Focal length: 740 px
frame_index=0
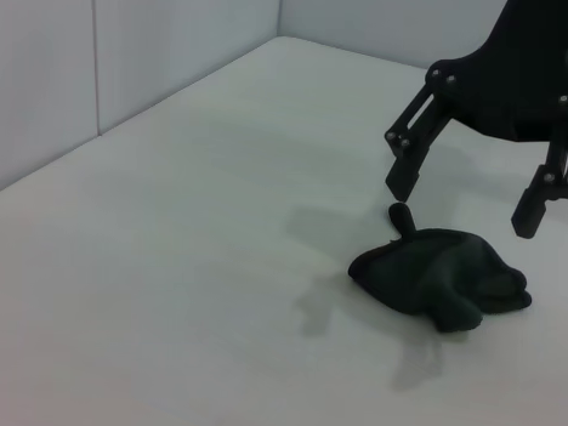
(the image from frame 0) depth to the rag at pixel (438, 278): 49.1 cm
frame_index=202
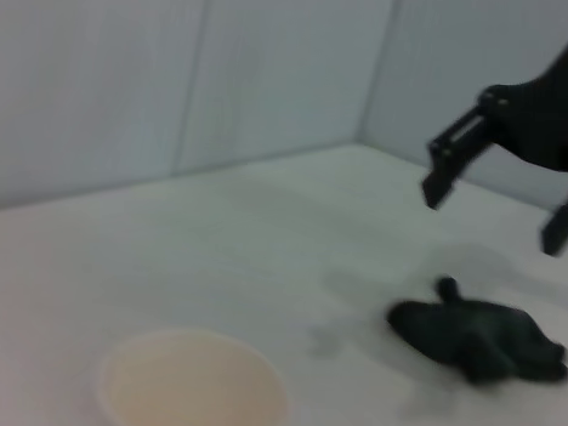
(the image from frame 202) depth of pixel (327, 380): 43.3 cm
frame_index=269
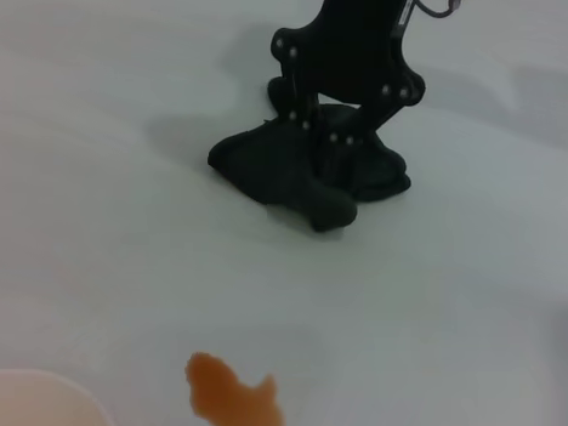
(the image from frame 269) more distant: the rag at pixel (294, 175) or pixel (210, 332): the rag at pixel (294, 175)
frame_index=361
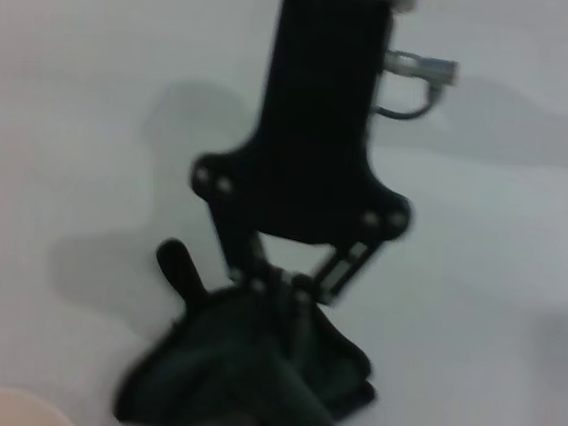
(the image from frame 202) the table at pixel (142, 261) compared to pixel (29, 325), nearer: pixel (29, 325)
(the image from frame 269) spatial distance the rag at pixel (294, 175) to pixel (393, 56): 9.5 cm
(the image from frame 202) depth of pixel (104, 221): 57.1 cm
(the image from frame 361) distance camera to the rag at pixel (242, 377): 28.9 cm
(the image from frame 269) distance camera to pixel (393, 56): 39.2 cm
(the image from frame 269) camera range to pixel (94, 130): 48.3 cm
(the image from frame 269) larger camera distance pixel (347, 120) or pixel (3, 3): pixel (3, 3)
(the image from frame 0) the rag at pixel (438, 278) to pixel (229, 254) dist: 15.0 cm
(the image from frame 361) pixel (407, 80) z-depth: 61.1 cm
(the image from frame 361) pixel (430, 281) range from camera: 43.0 cm
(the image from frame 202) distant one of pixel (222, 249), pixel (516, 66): pixel (516, 66)
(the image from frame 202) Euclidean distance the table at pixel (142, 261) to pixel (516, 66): 56.3 cm
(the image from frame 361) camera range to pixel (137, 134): 49.9 cm
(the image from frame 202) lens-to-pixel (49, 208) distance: 57.1 cm
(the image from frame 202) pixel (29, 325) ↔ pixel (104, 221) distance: 16.6 cm
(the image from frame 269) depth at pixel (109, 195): 43.7 cm
